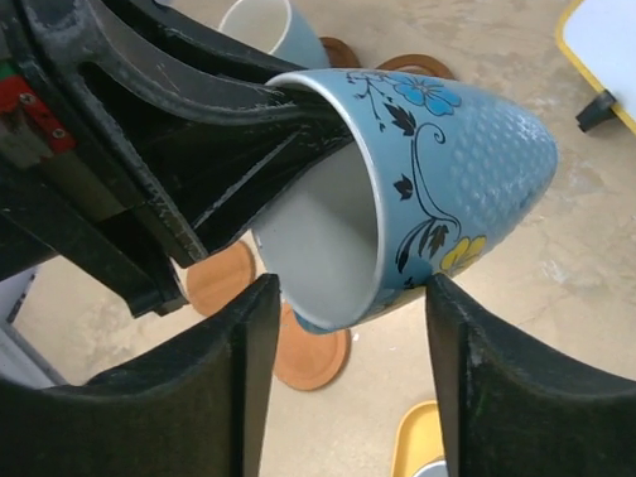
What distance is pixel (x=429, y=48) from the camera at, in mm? Around 486 mm.
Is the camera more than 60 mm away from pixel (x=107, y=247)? Yes
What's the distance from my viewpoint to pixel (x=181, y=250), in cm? Roughly 15.6 cm from the viewpoint.
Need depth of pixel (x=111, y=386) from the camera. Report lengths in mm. 69 mm from the camera.
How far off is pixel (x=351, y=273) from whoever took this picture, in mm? The camera is 179 mm from pixel (x=351, y=273).
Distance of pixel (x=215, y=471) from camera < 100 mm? Yes
